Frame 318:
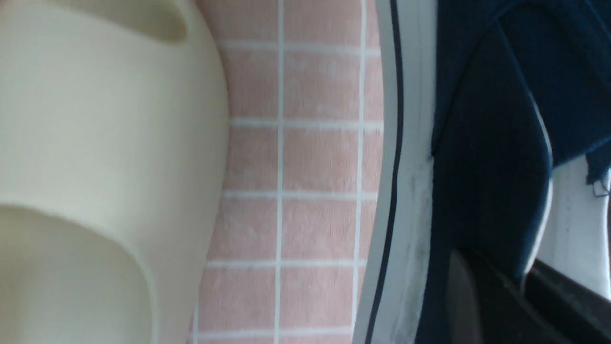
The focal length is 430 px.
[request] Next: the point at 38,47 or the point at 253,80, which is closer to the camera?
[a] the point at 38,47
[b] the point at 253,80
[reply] a
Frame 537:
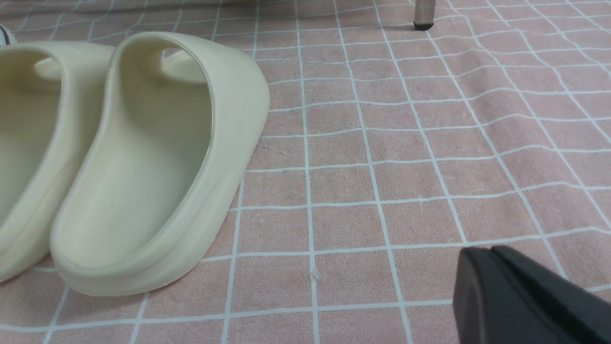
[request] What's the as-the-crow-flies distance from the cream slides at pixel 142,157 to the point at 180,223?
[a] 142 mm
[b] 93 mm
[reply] b
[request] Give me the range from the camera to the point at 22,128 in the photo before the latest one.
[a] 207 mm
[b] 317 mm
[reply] a
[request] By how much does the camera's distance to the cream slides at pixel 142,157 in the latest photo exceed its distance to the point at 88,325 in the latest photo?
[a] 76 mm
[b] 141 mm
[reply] a
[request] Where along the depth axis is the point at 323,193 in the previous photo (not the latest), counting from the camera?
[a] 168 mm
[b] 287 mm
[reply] b
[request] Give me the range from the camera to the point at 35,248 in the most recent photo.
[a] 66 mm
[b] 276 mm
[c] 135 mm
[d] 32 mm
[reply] b
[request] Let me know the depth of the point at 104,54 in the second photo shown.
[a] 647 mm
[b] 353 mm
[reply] b
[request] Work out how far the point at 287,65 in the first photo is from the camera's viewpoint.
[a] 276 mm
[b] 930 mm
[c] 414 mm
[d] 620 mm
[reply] a
